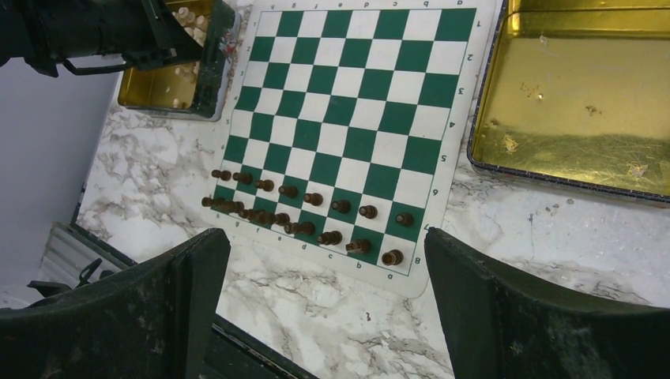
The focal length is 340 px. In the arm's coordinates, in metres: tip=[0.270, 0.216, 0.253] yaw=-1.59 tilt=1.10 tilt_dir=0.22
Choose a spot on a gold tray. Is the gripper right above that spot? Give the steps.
Gold tray: pixel (570, 129)
Going straight down, the gripper lands at: (429, 245)
Gap right in the image: about 0.136 m
Gap up in the image: about 0.102 m
Image right, in the arm's axes = (cos(yaw), sin(yaw)) = (cos(-1.59), sin(-1.59)) = (-0.019, -1.000)
Image up, in the arm's axes = (-sin(yaw), cos(yaw)) = (1.000, -0.019)
Move = gap right * image right + gap up * image up = 0.136 * (-0.019, -1.000) + 0.102 * (1.000, -0.019) = (0.099, -0.138) m
New position = tip + move = (0.270, 0.216) + (0.099, -0.138) = (0.369, 0.078) m
Distance to move = sqrt(0.099^2 + (-0.138)^2) = 0.170 m
Lined up (within 0.02 m)? 0.170 >= 0.02, so no
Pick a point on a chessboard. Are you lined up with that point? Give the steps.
Chessboard: pixel (345, 118)
Going straight down, the gripper lands at: (429, 245)
Gap right in the image: about -0.089 m
Gap up in the image: about 0.154 m
Image right, in the arm's axes = (cos(yaw), sin(yaw)) = (cos(-1.59), sin(-1.59)) = (-0.019, -1.000)
Image up, in the arm's axes = (-sin(yaw), cos(yaw)) = (1.000, -0.019)
Move = gap right * image right + gap up * image up = -0.089 * (-0.019, -1.000) + 0.154 * (1.000, -0.019) = (0.156, 0.086) m
New position = tip + move = (0.270, 0.216) + (0.156, 0.086) = (0.426, 0.302) m
Distance to move = sqrt(0.156^2 + 0.086^2) = 0.178 m
Lined up (within 0.02 m)? 0.178 >= 0.02, so no
